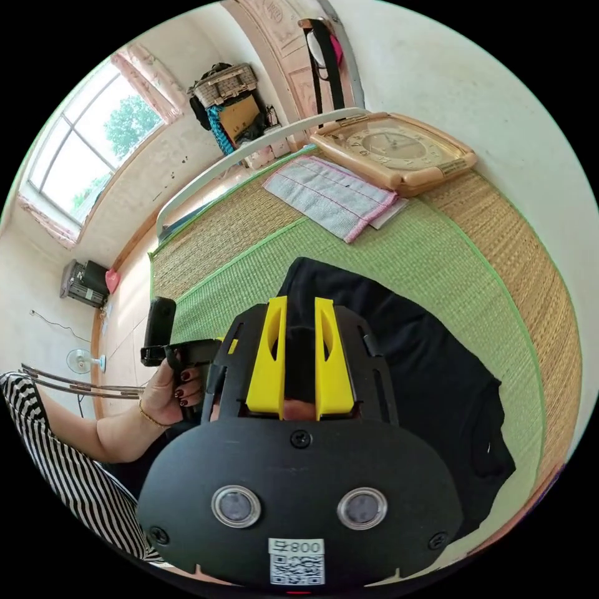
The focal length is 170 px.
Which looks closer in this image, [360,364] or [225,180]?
[360,364]

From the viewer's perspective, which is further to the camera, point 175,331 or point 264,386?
point 175,331

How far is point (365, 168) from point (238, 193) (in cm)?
45.3

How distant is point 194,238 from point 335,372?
68.1cm

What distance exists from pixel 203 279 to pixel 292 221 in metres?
0.303

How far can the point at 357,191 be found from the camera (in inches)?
15.65

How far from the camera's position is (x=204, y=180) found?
0.515 meters

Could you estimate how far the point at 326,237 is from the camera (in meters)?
0.395

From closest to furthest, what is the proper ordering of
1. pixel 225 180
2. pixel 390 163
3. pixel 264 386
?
pixel 264 386 < pixel 390 163 < pixel 225 180

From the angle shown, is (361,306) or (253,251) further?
(253,251)

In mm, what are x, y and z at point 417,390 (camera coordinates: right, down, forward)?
(199, 151, 244)

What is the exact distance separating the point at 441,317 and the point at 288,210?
462mm

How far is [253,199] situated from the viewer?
1.706 feet

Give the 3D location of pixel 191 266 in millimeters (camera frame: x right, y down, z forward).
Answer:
(-363, -120, 500)

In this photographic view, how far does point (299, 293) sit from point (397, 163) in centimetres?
47.1

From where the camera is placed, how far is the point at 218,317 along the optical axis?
409 mm

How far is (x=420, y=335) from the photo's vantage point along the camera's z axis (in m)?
0.267

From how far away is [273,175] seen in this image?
0.509m

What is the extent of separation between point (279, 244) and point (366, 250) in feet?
0.698

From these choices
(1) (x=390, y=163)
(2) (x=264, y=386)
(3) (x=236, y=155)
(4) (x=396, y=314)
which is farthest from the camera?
(3) (x=236, y=155)

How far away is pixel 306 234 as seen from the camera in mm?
413

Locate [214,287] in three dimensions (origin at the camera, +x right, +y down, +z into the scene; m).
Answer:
(-0.236, -0.044, 0.440)

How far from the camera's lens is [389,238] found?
1.152ft
